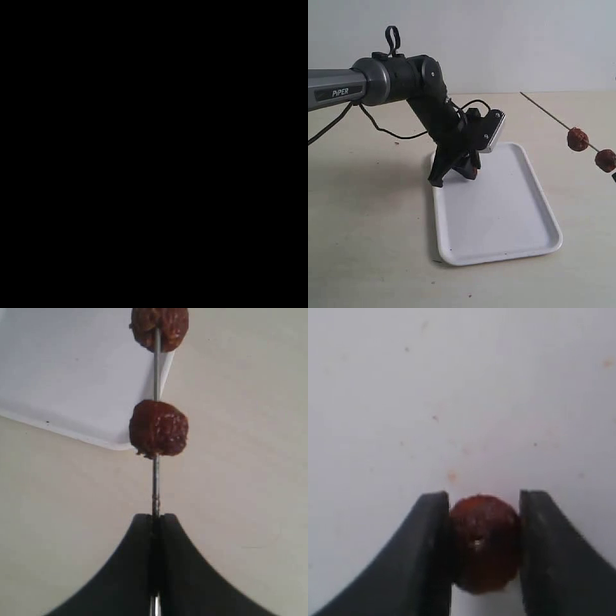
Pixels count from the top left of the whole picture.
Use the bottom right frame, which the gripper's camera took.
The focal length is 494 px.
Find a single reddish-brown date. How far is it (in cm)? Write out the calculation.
Pixel: (484, 543)
Endpoints: (484, 494), (490, 592)
Size in the image = √((490 − 484)² + (592 − 494)²) = 98 px
True size ≈ 2.0 cm
Distance from the camera = focal length × true size ÷ size in the image = 494 × 2.0 ÷ 98 = 10.1 cm
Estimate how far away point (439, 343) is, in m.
0.134
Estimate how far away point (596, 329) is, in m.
0.123
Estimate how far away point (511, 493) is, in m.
0.131
